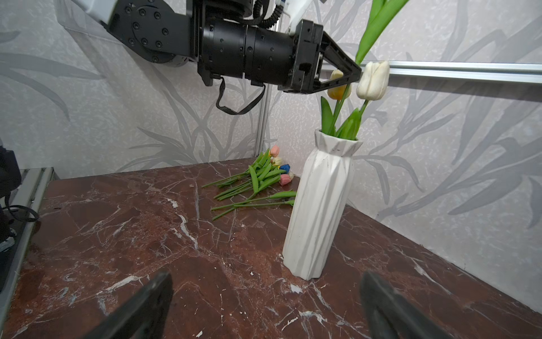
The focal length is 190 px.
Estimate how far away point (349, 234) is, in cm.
48.3
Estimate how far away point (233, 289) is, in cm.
30.6
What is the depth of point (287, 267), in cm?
36.0
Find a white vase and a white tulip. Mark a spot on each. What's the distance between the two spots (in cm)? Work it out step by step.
White vase: at (326, 178), depth ≈ 28.6 cm
White tulip: at (371, 87), depth ≈ 23.7 cm
Gap across the image ≈ 11.5 cm
Depth gap = 28.6 − 23.7 = 4.9 cm
Straight-line distance = √(gap across the image² + depth gap²) = √(11.5² + 4.9²) = 12.5 cm
